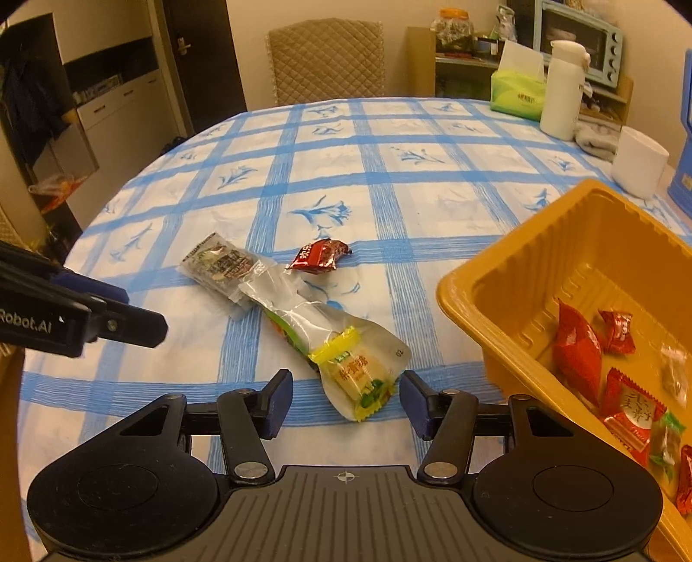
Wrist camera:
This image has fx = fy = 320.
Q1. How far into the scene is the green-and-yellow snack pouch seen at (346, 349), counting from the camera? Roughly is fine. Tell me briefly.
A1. About 17 centimeters from the camera.

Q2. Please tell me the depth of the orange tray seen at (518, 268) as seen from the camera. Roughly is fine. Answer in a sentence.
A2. I'd estimate 15 centimeters.

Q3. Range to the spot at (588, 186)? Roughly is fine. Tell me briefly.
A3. 20 centimeters.

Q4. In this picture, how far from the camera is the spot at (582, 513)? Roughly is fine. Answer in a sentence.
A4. The spot at (582, 513) sits about 3 centimeters away.

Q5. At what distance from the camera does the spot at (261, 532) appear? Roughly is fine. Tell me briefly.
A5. 4 centimeters, roughly.

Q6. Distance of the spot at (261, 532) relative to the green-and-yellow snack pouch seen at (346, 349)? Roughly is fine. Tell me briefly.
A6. About 13 centimeters.

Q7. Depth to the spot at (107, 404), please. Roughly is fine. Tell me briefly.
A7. About 17 centimeters from the camera.

